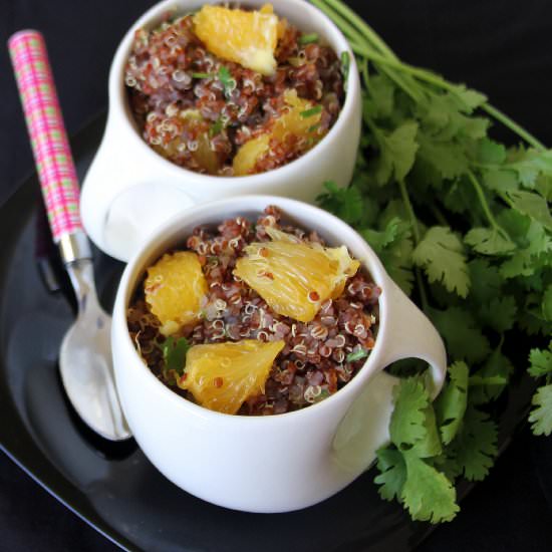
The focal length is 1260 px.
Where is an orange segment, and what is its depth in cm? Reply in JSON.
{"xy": [295, 273], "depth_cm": 38.2}
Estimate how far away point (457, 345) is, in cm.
43.5
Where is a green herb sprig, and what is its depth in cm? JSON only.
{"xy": [174, 356], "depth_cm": 37.9}
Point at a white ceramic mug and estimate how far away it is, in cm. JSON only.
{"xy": [269, 440], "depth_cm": 36.4}
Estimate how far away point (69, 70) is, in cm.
58.9
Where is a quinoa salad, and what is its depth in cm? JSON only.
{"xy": [256, 320], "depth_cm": 38.4}
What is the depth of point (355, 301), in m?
0.387
